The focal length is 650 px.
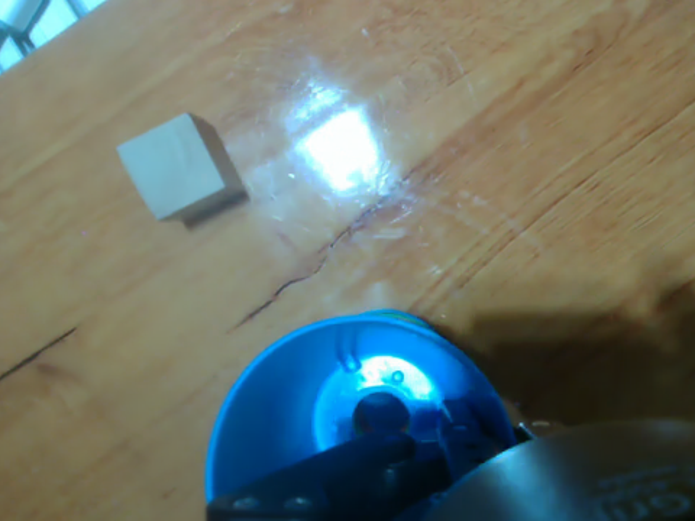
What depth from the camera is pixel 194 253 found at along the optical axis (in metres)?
0.432

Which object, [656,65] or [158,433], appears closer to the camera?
[656,65]

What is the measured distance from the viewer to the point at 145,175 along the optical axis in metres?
0.379

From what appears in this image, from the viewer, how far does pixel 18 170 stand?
0.438 metres

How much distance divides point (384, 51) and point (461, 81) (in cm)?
5.3

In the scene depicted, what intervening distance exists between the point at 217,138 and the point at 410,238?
13.8 centimetres

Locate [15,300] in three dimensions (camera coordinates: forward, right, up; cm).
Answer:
(44.1, -21.9, -2.6)

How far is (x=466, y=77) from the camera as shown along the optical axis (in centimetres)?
41.5

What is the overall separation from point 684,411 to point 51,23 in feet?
1.568

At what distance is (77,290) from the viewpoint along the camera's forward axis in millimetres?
438

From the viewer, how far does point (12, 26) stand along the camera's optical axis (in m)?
0.424

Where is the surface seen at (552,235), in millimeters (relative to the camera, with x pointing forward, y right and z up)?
(413, 130, 16)

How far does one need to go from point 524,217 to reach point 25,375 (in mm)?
343

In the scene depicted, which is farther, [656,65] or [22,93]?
[22,93]

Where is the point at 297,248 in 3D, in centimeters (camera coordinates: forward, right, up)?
(42.7, -3.2, 0.8)

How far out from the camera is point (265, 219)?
1.403 ft

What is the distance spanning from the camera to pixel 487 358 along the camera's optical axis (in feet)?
1.374

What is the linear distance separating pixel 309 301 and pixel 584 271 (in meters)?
0.177

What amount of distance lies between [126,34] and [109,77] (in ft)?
0.099

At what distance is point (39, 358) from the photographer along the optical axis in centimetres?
44.1
